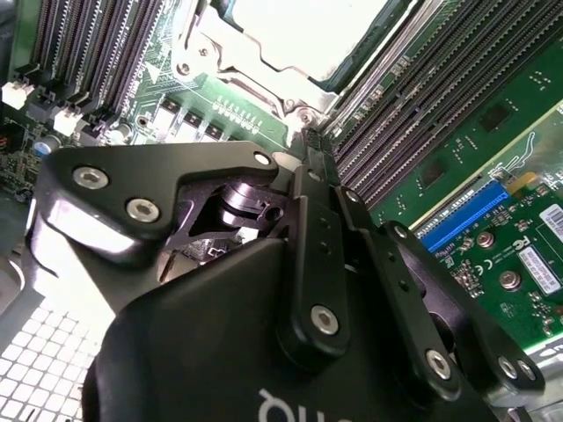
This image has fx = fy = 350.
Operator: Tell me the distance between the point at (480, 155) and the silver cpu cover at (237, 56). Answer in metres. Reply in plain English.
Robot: Estimated: 0.094m.
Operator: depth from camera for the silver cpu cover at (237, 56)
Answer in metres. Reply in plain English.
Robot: It's about 0.128m away.
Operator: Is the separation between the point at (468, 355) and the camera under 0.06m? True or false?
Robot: False.
